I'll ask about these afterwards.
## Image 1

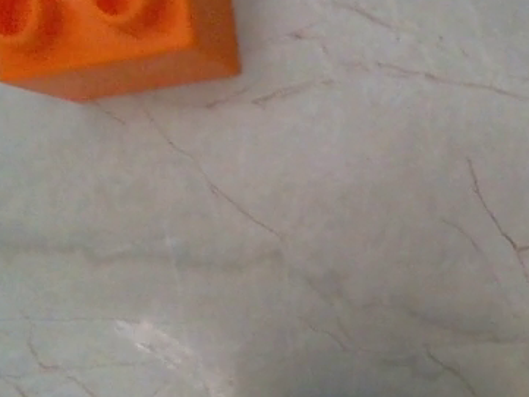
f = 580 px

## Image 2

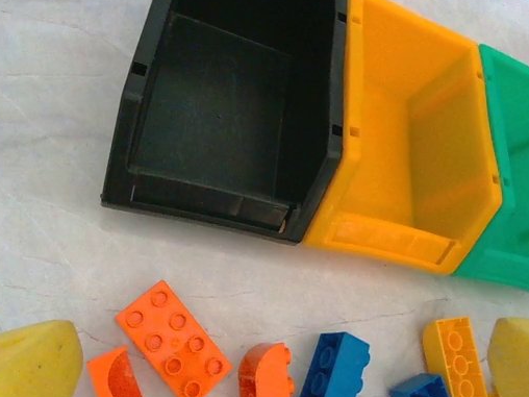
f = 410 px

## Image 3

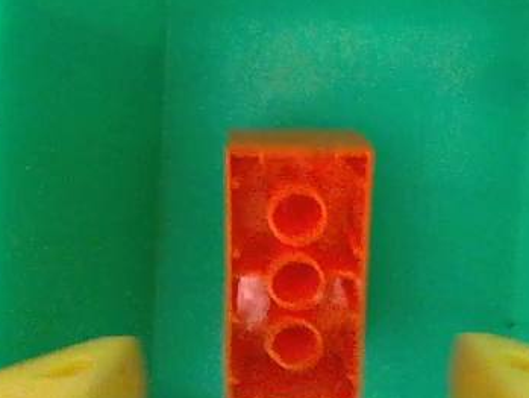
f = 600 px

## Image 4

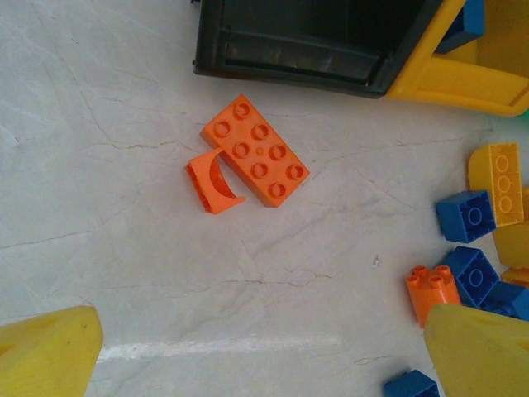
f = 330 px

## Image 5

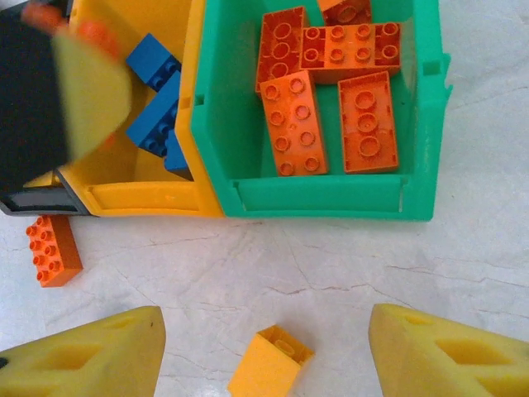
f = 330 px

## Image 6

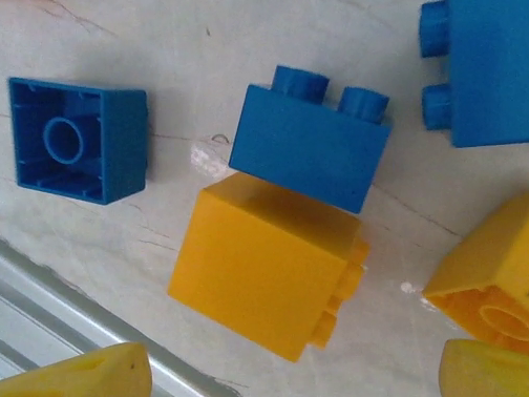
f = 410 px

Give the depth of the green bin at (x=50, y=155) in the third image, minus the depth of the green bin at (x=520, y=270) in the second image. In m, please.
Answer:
-0.195 m
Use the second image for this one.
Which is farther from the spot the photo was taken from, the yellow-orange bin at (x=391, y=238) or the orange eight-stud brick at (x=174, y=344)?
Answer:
The yellow-orange bin
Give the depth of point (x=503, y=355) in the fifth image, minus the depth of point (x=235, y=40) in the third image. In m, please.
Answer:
-0.096 m
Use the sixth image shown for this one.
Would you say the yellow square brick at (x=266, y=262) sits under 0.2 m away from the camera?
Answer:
Yes
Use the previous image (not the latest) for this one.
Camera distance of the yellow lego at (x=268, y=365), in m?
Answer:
0.182 m
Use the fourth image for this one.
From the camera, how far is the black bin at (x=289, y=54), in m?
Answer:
0.172 m
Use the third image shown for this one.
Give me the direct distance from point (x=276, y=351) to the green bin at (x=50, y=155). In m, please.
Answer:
0.057 m
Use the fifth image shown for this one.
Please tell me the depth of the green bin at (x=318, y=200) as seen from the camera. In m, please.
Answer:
0.182 m
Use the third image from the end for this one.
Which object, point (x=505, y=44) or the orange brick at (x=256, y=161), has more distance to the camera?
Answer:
Point (x=505, y=44)
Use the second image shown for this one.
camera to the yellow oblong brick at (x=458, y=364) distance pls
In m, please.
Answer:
0.286 m
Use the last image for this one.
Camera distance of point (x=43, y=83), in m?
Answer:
0.115 m
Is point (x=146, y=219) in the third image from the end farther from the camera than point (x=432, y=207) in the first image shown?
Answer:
Yes
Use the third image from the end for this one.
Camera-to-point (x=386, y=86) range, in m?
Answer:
0.194 m
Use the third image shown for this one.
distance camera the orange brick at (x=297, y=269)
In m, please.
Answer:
0.121 m
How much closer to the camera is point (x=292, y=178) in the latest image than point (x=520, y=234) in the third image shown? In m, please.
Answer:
0.062 m
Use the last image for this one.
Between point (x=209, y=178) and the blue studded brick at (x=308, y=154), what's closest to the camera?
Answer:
The blue studded brick at (x=308, y=154)
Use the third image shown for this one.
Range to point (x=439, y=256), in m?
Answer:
0.159 m
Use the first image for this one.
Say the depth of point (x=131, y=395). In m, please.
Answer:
0.107 m
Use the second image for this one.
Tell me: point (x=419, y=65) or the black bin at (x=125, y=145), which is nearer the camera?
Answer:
The black bin at (x=125, y=145)
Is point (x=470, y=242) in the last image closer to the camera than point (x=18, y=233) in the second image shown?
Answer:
Yes
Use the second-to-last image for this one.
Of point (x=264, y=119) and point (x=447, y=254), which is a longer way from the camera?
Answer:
Point (x=264, y=119)
